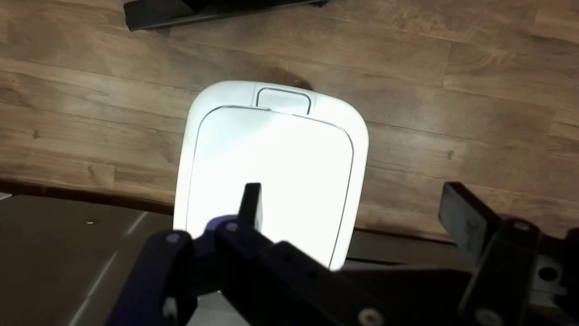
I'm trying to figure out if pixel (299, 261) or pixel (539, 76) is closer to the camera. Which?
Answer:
pixel (299, 261)
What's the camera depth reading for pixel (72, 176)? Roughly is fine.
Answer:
approx. 45 in
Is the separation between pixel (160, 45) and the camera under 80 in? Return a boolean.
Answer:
true
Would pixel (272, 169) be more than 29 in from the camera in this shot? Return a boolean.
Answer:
false
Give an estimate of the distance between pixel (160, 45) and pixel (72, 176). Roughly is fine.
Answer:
approx. 21 in
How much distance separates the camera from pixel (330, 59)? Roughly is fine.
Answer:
approx. 41 in
